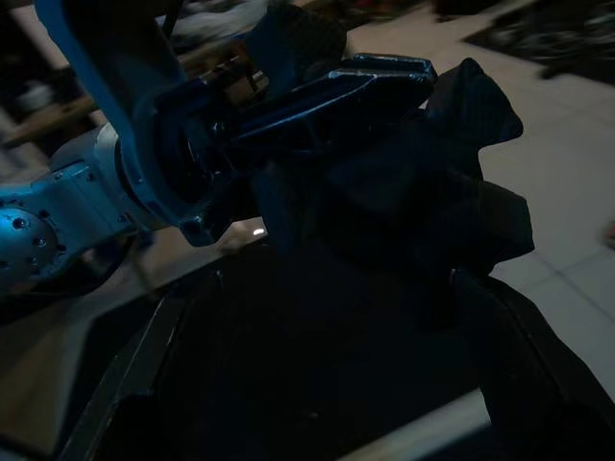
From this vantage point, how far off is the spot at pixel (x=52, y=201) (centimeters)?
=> Approximately 19.4 centimeters
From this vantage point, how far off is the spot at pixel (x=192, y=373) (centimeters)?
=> Approximately 7.8 centimeters
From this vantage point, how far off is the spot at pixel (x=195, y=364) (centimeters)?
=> Approximately 7.9 centimeters
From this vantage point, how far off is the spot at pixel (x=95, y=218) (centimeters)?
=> Approximately 20.1 centimeters
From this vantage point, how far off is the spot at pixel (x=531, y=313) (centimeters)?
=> Approximately 7.8 centimeters
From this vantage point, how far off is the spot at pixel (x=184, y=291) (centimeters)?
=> Approximately 9.0 centimeters
